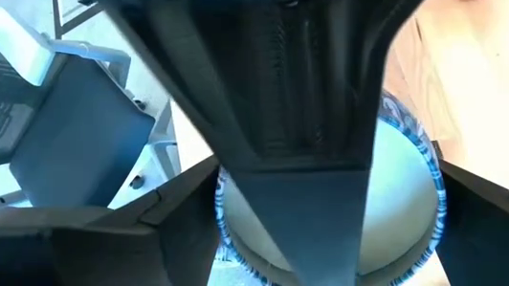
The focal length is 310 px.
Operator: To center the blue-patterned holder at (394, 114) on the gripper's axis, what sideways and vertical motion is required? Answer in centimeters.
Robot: 1.4 right, 2.8 up
